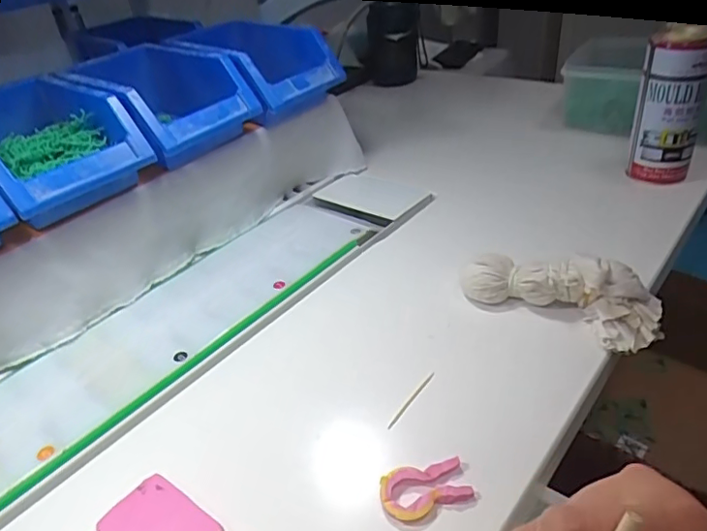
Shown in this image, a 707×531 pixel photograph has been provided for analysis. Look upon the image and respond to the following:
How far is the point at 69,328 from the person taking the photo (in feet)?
1.593

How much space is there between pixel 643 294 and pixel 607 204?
0.598 m

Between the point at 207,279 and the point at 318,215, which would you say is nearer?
the point at 207,279

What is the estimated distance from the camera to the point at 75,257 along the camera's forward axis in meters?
0.479

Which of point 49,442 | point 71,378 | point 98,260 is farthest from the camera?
point 98,260

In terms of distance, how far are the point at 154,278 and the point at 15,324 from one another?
0.420 ft

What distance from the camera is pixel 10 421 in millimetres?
414

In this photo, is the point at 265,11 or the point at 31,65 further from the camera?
the point at 265,11

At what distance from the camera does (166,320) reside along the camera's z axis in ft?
1.605

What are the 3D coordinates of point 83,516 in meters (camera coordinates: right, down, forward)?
(-0.168, 0.156, 0.343)

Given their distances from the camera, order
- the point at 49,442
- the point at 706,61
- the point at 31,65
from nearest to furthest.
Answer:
the point at 49,442
the point at 706,61
the point at 31,65

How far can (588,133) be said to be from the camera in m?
0.780

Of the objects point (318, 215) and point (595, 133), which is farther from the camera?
point (595, 133)

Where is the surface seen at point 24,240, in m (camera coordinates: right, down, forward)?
(-0.276, -0.021, 0.461)

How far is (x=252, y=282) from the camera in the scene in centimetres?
53.3

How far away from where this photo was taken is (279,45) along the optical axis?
717mm

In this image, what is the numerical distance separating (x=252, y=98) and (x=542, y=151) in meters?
0.516

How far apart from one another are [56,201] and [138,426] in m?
0.192

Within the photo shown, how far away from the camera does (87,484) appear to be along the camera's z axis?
365mm

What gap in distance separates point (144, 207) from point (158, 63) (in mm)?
201

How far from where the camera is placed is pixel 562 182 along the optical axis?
37.77 inches

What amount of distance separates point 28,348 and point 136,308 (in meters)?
0.092

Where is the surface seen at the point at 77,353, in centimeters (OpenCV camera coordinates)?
(-23.4, 7.4, 46.7)
